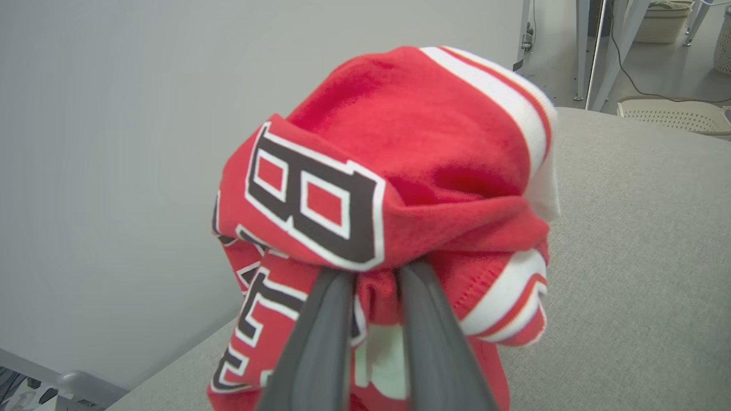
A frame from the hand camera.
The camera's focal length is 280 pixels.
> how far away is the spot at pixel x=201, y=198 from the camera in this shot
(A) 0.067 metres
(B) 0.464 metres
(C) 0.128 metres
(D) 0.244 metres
B
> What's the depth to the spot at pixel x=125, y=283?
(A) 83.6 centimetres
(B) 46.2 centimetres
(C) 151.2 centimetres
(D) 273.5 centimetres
B
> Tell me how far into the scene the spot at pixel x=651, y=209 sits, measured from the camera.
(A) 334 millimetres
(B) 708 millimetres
A
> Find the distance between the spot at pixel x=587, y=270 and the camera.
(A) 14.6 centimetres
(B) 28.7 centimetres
B
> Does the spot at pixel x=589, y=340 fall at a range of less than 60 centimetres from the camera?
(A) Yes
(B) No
A
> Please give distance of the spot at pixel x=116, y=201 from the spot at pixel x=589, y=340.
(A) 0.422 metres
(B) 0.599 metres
B
